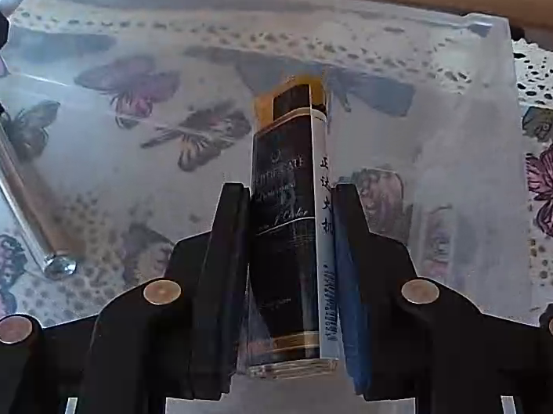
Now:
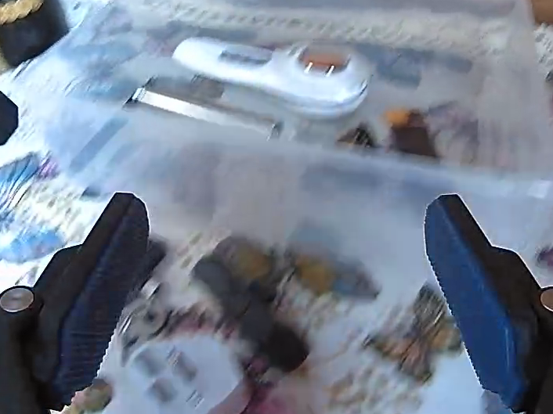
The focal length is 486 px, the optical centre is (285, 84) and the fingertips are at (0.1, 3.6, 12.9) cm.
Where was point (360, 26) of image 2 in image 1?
[253, 31]
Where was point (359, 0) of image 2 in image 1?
[253, 5]
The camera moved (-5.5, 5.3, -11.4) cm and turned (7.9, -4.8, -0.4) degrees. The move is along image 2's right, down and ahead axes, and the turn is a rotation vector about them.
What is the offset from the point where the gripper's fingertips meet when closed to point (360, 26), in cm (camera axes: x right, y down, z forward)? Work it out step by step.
In image 1: (253, 31)
Lens distortion: small
Corrected for the turn = (253, 31) rotated by (-7.9, 4.8, 0.4) degrees = (294, 98)
Disparity in y = 98 - 26 = 72 px
Pixels from centre = 98 - 84 = 14 px
Depth = (focal length × move down - pixels from centre × move ahead) / disparity = (486 × 5.3 - 14 × (-11.4)) / 72 = (2575.8 - (-159.6)) / 72 = 2735.4 / 72 = 38.0 cm
Right of the camera ≈ 6.0 cm
Down from the camera ≈ -4.7 cm
From the fingertips = (right, down, depth) - fingertips = (6.0, -4.7, 38.0) - (0.1, 3.6, 12.9) = (5.9, -8.3, 25.1) cm
Between the fingers? no
